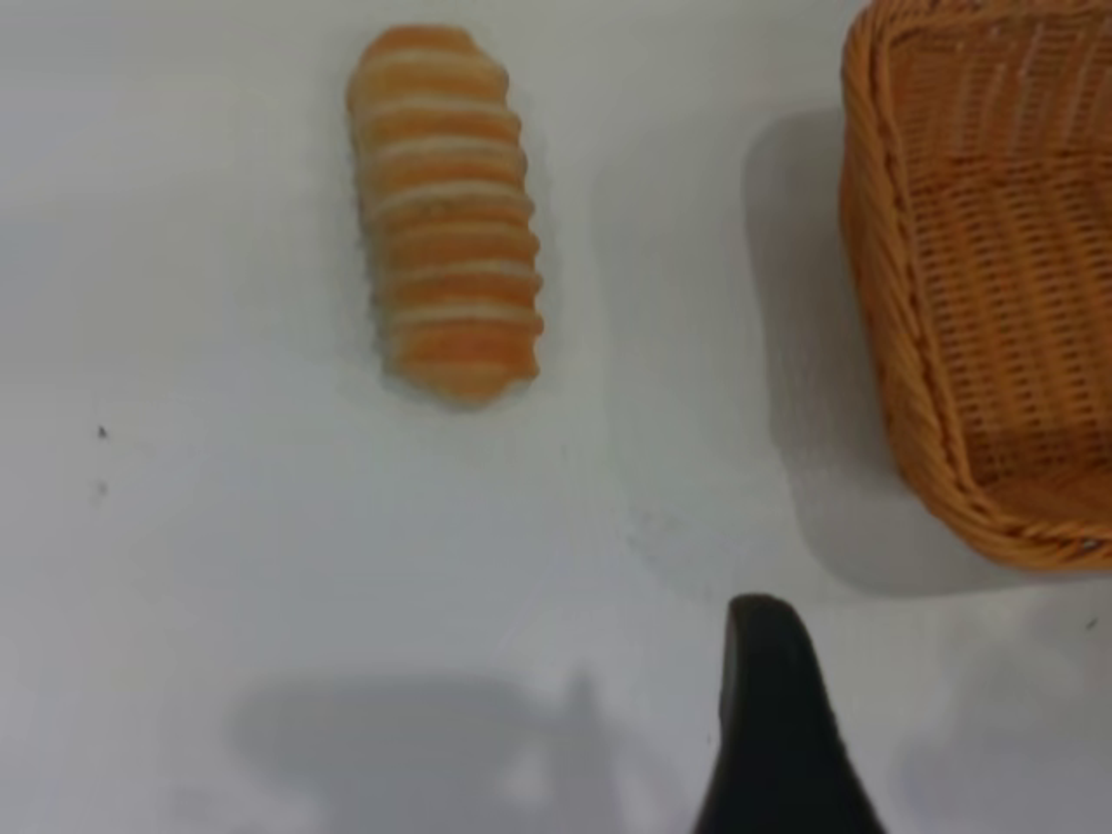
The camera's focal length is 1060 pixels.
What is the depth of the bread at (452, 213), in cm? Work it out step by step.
Physical size ≈ 5.8 cm
Edge pixels: (361, 227), (533, 202)
Size in the image = √((533 − 361)² + (227 − 202)²) = 174 px
Distance = focal length × physical size ÷ size in the image = 1060 × 5.8 ÷ 174 = 35.3 cm
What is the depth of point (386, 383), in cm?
37.5
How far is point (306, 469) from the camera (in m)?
0.361
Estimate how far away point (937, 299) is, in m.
0.417
